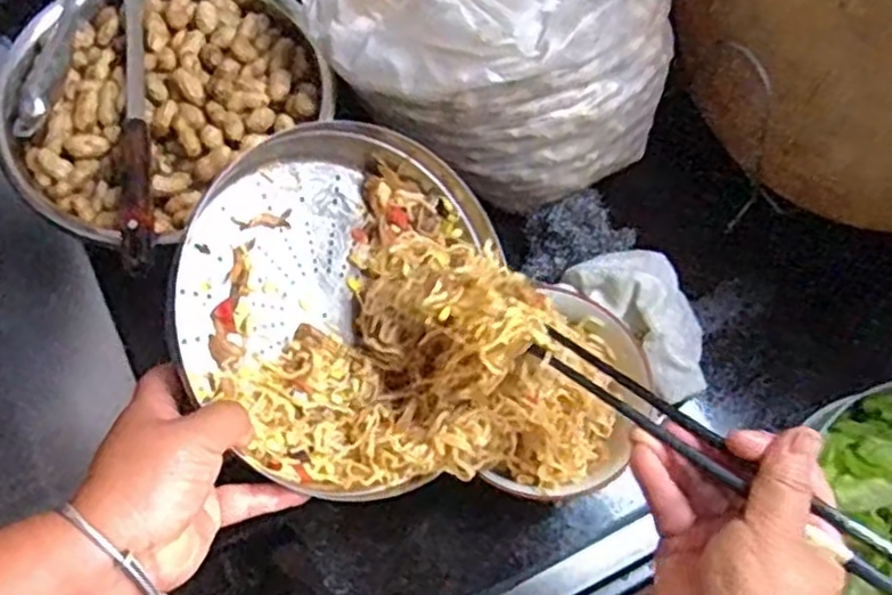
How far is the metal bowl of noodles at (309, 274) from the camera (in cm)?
45.7
